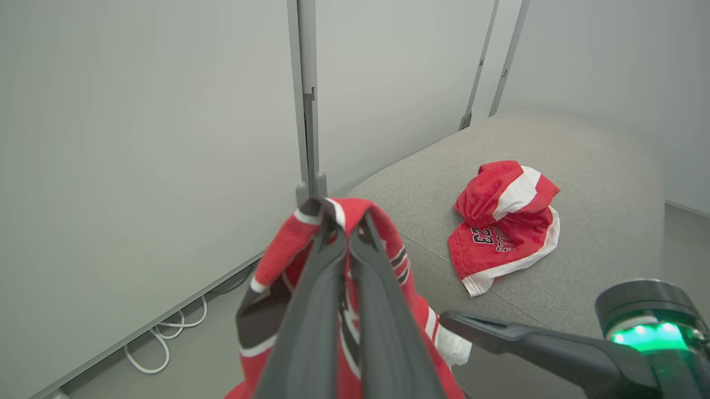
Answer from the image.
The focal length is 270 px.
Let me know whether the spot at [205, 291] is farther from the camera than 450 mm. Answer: Yep.
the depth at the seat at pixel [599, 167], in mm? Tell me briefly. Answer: Close to 630 mm.
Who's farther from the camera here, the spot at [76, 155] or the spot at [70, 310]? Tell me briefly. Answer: Looks like the spot at [70, 310].
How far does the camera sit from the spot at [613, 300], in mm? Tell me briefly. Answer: 136 mm from the camera.
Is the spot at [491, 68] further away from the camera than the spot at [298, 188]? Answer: Yep.
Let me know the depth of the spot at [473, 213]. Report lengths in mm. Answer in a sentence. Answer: It's 420 mm away.
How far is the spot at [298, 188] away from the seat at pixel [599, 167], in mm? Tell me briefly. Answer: About 772 mm apart.
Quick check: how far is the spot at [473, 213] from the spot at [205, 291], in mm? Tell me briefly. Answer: Close to 666 mm.
